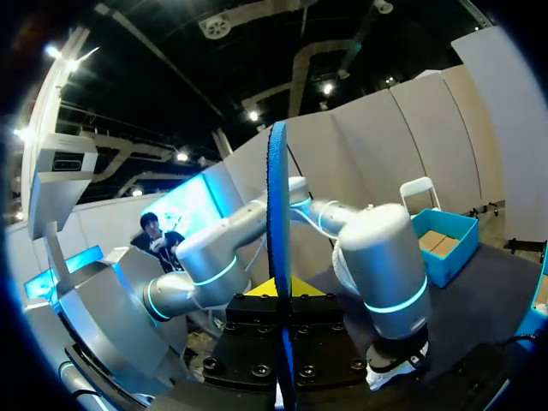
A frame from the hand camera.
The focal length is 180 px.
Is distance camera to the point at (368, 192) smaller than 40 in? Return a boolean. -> false
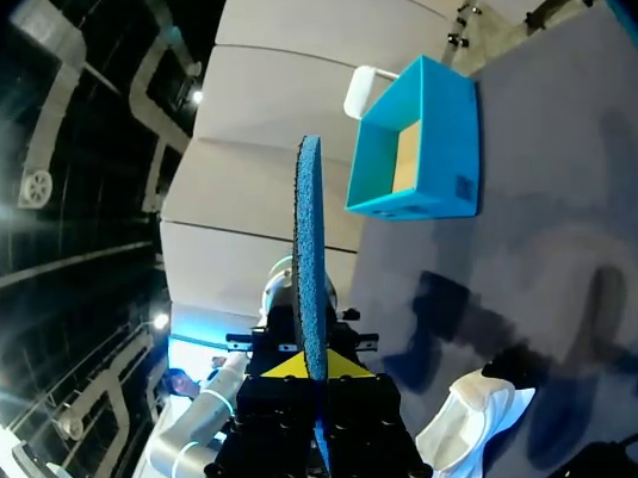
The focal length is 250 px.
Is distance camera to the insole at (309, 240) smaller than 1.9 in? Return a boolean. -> false
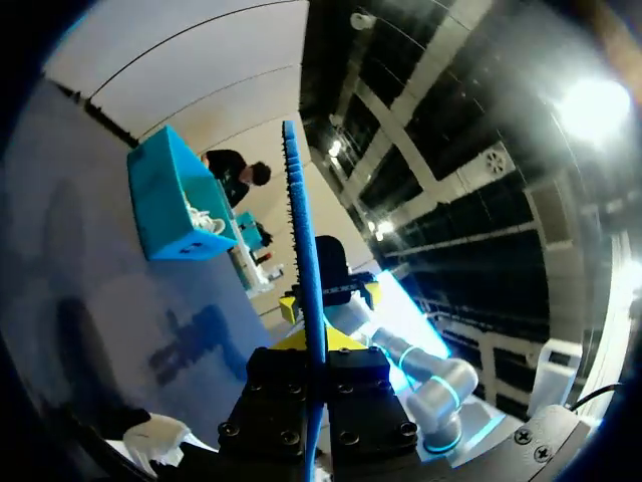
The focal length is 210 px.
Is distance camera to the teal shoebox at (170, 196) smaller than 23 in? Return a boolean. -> true
